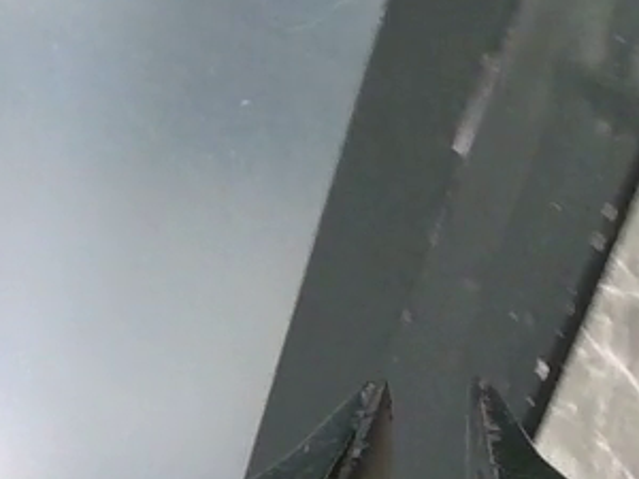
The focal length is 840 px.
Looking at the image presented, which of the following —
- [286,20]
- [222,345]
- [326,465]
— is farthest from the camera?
[222,345]

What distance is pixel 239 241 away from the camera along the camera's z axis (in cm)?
39.5

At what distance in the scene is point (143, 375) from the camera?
1.454 ft

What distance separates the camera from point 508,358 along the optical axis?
308 millimetres

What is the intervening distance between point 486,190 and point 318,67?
3.82 inches

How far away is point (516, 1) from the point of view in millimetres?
300

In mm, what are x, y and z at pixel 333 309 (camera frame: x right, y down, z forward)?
(7, 30, 360)

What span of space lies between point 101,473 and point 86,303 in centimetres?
9.3

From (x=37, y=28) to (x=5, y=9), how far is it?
32 millimetres

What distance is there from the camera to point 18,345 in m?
0.515

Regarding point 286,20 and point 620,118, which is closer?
point 620,118

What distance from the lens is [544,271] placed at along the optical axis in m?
0.298

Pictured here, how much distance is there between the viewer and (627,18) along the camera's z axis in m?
0.276

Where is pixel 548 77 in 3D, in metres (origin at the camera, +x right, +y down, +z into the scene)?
(0.082, -0.058, 0.294)

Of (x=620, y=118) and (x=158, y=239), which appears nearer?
(x=620, y=118)

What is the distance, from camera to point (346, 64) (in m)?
0.353

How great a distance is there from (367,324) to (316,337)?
0.029 meters

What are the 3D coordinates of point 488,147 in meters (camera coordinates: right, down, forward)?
(0.063, -0.034, 0.309)

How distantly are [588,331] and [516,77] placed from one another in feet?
0.314

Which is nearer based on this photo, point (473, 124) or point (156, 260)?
point (473, 124)

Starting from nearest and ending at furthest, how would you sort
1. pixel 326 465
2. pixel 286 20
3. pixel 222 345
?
pixel 326 465 → pixel 286 20 → pixel 222 345

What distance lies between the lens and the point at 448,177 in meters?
0.320

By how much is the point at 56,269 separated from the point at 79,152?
6.7 centimetres
